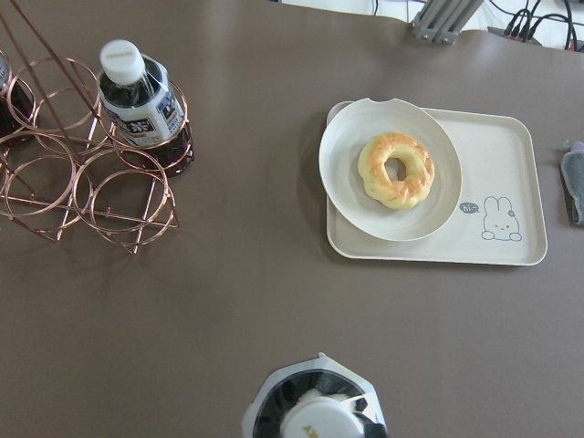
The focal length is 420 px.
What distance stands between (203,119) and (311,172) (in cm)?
15.7

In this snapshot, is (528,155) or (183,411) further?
(528,155)

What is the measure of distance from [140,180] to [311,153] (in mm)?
219

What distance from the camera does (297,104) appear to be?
0.581 meters

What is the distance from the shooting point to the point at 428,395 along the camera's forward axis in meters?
0.509

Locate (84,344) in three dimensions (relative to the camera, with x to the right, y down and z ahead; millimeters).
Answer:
(-226, 134, 460)

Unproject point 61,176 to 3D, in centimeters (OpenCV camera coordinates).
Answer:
(-27.4, -5.3, 50.3)

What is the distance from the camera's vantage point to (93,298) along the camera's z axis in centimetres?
47.4

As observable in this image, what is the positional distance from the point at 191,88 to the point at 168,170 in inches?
5.43

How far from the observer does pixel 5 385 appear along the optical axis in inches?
17.21

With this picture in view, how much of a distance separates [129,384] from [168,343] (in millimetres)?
57

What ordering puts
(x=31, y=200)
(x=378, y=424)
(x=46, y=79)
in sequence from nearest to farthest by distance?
(x=378, y=424), (x=31, y=200), (x=46, y=79)

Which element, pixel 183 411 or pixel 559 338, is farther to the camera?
pixel 559 338

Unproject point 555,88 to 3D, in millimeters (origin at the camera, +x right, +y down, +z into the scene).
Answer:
(416, -211, 668)

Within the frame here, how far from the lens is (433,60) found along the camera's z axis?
0.641 meters

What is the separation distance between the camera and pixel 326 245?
1.758ft

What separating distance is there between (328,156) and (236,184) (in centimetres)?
12.1

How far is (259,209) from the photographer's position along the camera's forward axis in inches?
21.00

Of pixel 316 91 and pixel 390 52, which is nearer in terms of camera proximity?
pixel 316 91

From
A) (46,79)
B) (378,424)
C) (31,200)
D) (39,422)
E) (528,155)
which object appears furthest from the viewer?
(528,155)

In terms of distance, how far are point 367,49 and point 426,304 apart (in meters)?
0.373

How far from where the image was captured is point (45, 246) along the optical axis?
1.573ft

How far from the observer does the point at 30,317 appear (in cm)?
45.8
